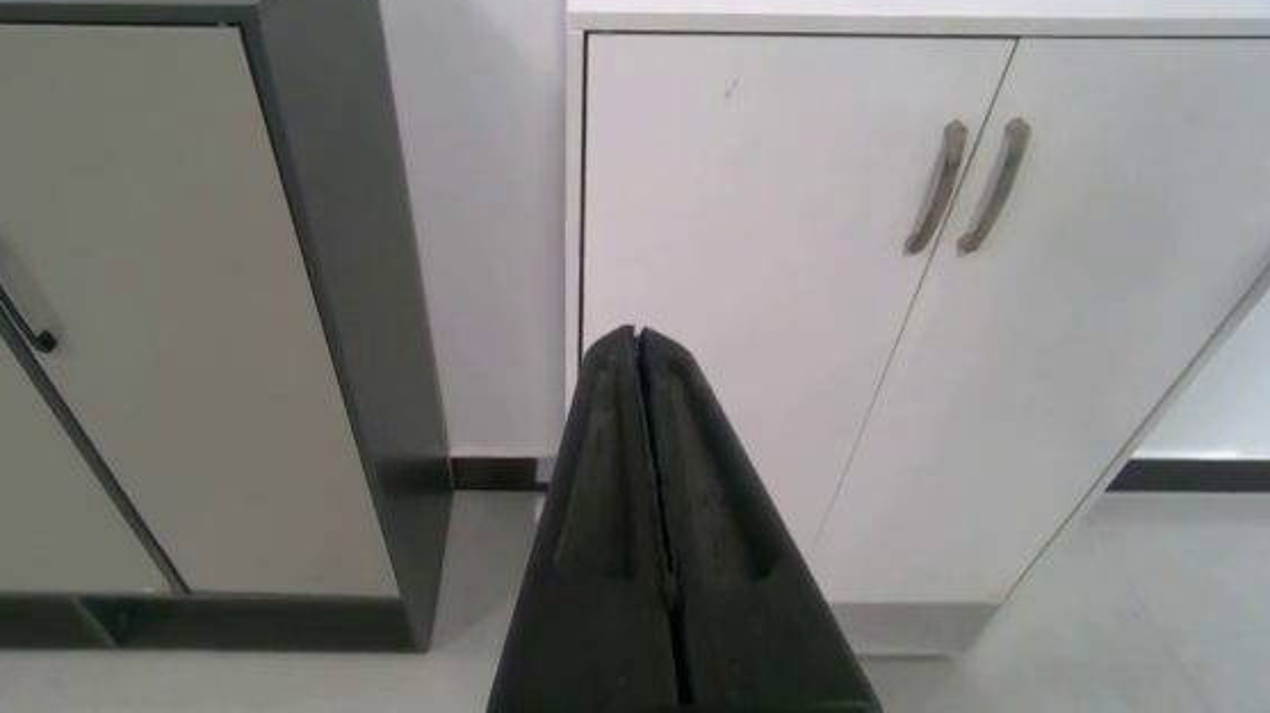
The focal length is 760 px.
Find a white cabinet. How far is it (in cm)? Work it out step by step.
Pixel: (764, 308)
Edges: (571, 308), (1248, 308)
Size in the image = 1248 - 571 = 677 px
True size ~ 49.3 cm
Depth = focal length * true size / size in the image = 760 * 49.3 / 677 = 55.3 cm
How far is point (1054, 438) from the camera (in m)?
0.65
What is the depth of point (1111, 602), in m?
1.02
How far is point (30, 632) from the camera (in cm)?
93.9
